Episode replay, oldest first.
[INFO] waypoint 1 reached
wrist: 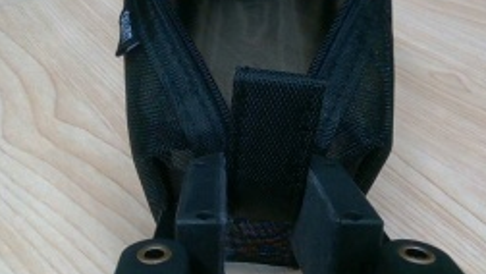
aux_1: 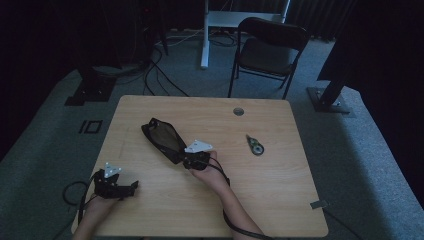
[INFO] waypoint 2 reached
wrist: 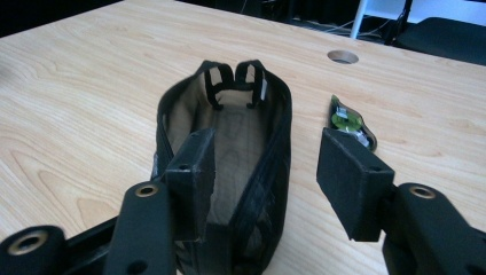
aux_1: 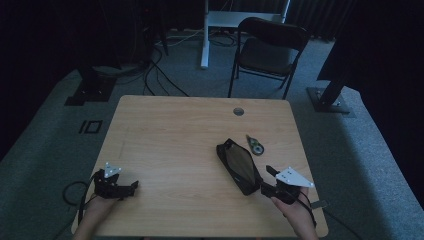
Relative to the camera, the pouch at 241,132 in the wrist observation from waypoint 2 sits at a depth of 0.27 m.
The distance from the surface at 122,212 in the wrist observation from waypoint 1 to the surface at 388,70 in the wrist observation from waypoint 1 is 0.11 m.
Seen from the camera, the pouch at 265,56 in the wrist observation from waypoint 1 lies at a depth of 0.22 m.
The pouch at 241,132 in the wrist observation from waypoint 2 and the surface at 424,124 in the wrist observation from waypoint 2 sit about 0.21 m from each other.
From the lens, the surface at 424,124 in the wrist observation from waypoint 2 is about 0.29 m away.
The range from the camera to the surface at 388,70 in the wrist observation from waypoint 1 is 0.11 m.
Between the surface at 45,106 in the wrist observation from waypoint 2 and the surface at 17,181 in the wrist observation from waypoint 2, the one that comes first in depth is the surface at 17,181 in the wrist observation from waypoint 2.
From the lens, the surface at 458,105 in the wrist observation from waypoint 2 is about 0.31 m away.
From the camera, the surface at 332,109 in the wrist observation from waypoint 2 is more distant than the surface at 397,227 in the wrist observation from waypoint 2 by 0.22 m.
